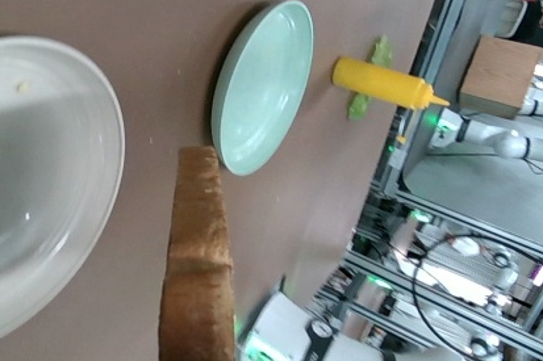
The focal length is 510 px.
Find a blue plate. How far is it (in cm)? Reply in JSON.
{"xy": [262, 83], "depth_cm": 60.4}
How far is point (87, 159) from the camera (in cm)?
37.7
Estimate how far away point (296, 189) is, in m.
0.916
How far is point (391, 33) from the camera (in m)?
1.084
